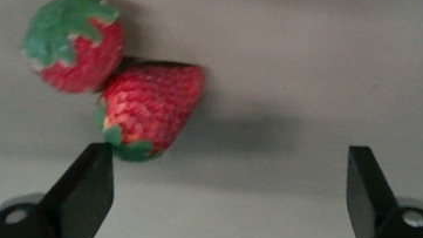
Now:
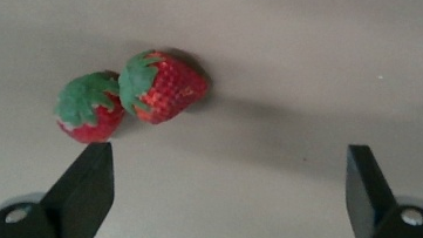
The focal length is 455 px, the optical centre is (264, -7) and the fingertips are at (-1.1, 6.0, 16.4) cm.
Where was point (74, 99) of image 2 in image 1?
[45, 26]
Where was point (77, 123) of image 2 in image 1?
[47, 61]
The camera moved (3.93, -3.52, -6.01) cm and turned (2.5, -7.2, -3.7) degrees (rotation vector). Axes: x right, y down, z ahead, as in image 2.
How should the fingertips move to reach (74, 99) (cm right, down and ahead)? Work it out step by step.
Match in image 1: (45, 26)
Lens distortion: small
Without the rotation = (45, 26) rotated by (-2.5, 7.2, 3.7) degrees = (109, 32)
Parallax in y = 32 - 99 = -67 px
Pixels from centre = 32 - (-7) = 39 px
Depth = (focal length * move down - pixels from centre * move ahead) / parallax = (455 * (-3.52) - 39 * (-6.01)) / (-67) = (-1601.6 - (-234.39)) / (-67) = -1367.21 / (-67) = 20.4 cm
Right of the camera = (x - centre x) * depth / focal length = (74 - 264) * 20.4 / 455 = -8.5 cm
Down from the camera = (y - centre y) * depth / focal length = (99 - (-7)) * 20.4 / 455 = 4.8 cm
Offset = (right, down, depth) - fingertips = (-8.5, 4.8, 20.4) - (-1.1, 6.0, 16.4) = (-7.4, -1.2, 4.0) cm
If I closed now, would that point be between the fingertips? no
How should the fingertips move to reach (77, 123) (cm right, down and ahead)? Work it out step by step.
Match in image 1: (47, 61)
Lens distortion: small
Without the rotation = (47, 61) rotated by (-2.5, 7.2, 3.7) degrees = (108, 66)
Parallax in y = 66 - 123 = -57 px
Pixels from centre = 66 - (-7) = 73 px
Depth = (focal length * move down - pixels from centre * move ahead) / parallax = (455 * (-3.52) - 73 * (-6.01)) / (-57) = (-1601.6 - (-438.73)) / (-57) = -1162.87 / (-57) = 20.4 cm
Right of the camera = (x - centre x) * depth / focal length = (77 - 264) * 20.4 / 455 = -8.4 cm
Down from the camera = (y - centre y) * depth / focal length = (123 - (-7)) * 20.4 / 455 = 5.8 cm
Offset = (right, down, depth) - fingertips = (-8.4, 5.8, 20.4) - (-1.1, 6.0, 16.4) = (-7.3, -0.2, 4.0) cm
If I closed now, would that point be between the fingertips? no
